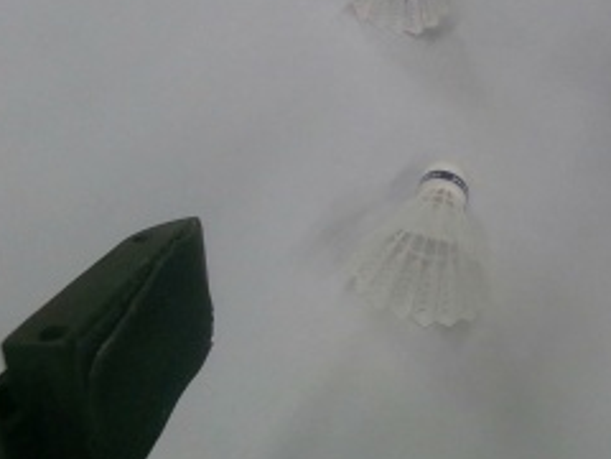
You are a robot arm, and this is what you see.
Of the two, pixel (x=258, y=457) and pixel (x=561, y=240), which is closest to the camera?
Pixel (x=258, y=457).
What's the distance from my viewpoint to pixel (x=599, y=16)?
36.3 centimeters.
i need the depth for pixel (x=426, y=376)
25.7 centimeters.
